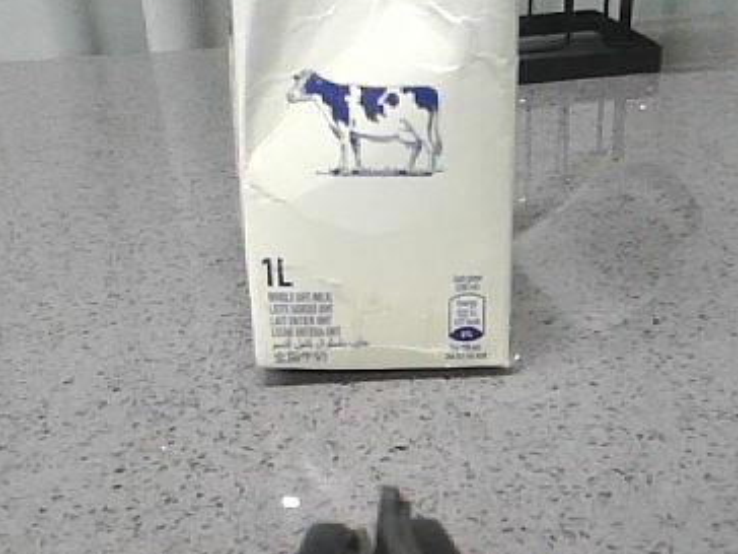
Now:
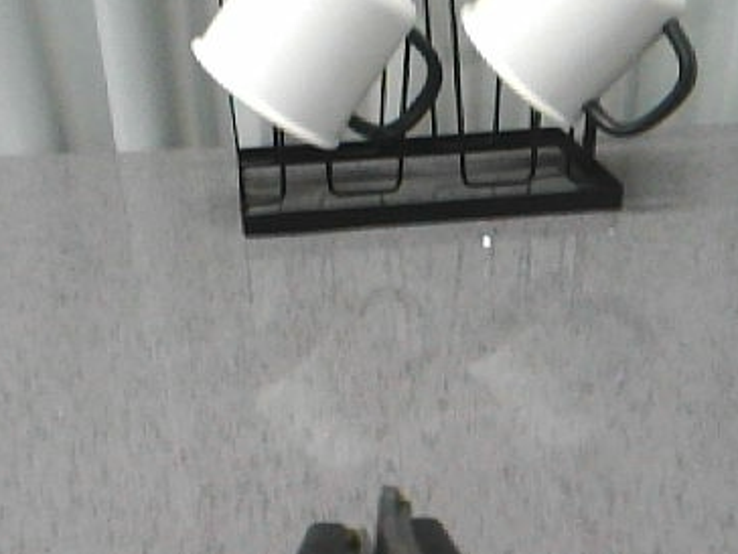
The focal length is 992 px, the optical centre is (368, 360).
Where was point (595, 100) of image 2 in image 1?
out of view
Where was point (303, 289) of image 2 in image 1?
hidden
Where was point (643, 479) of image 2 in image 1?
[685, 266]
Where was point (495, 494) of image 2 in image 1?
[531, 281]
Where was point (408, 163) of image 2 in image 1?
hidden
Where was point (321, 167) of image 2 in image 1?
hidden
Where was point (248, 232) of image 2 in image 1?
hidden
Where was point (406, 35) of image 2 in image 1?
out of view
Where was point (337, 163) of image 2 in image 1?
hidden
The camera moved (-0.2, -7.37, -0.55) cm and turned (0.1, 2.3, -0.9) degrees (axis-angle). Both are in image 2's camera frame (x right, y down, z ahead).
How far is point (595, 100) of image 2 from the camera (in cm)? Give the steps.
In image 1: out of view, so can't triangulate
Depth by eye ≈ 55.9 cm
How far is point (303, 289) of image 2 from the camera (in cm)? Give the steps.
In image 1: hidden, so can't triangulate
Depth by eye ≈ 51.1 cm
